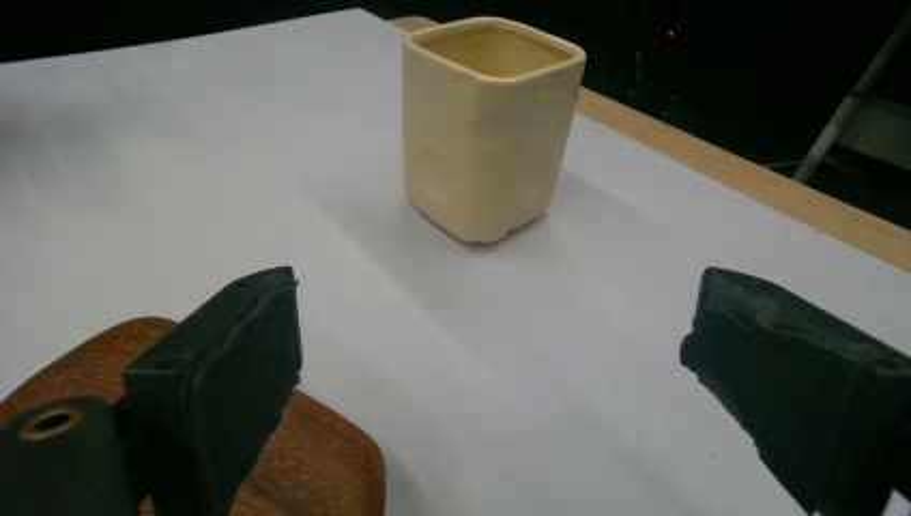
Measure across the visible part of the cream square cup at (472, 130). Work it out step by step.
True span ≈ 9.5 cm
Edge pixels: (405, 130), (568, 130)
Apparent span = 568 − 405 = 163 px
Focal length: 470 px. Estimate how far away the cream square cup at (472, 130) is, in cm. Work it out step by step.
Depth = focal length × true span / apparent span = 470 × 9.5 / 163 = 27.4 cm
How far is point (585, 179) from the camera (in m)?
0.36
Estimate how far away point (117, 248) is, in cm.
27.7
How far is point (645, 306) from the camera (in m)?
0.27
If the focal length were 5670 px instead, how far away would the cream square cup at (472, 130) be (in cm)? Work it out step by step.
Depth = focal length × true span / apparent span = 5670 × 9.5 / 163 = 330.5 cm
